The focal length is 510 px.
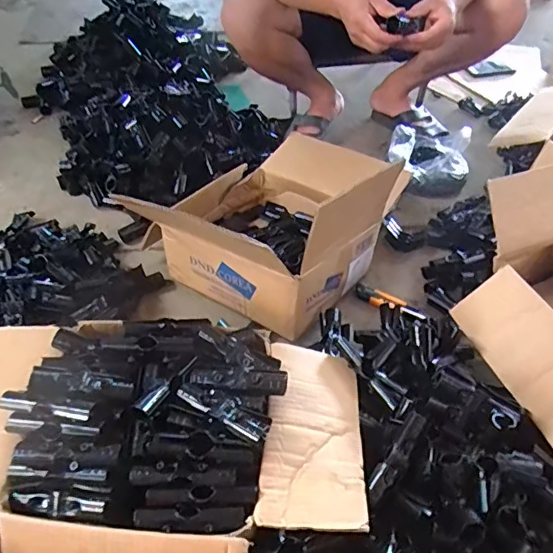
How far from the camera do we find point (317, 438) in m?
0.687

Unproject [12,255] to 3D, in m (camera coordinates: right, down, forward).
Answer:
(-0.523, -0.041, 1.007)

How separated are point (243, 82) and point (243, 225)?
2.384ft

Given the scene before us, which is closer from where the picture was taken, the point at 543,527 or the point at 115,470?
the point at 115,470

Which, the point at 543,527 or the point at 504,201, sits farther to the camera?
the point at 504,201

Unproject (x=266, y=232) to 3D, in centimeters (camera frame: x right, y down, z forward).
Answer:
(-2.0, -8.7, 101.9)

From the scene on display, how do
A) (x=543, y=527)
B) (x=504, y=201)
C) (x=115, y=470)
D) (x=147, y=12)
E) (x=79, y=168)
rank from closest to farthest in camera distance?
(x=115, y=470) → (x=543, y=527) → (x=504, y=201) → (x=79, y=168) → (x=147, y=12)

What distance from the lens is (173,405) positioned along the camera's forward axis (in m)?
0.669

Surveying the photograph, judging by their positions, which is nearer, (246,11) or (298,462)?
(298,462)

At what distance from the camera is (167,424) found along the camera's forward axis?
66.1 cm

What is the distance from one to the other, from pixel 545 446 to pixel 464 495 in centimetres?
20.3

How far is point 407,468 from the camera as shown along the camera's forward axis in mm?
670

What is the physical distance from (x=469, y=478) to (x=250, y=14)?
3.154ft

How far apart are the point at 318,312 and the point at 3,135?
43.27 inches

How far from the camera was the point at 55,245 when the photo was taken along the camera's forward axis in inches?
39.69

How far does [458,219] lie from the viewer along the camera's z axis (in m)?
1.119

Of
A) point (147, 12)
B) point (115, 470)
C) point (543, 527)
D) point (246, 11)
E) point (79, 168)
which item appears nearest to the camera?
point (115, 470)

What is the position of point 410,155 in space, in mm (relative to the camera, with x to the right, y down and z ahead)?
(334, -300, 1265)

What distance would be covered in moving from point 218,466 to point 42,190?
936 millimetres

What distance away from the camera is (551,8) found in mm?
2245

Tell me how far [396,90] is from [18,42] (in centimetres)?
133.7

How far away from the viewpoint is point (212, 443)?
0.630 m

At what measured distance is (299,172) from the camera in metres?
1.124
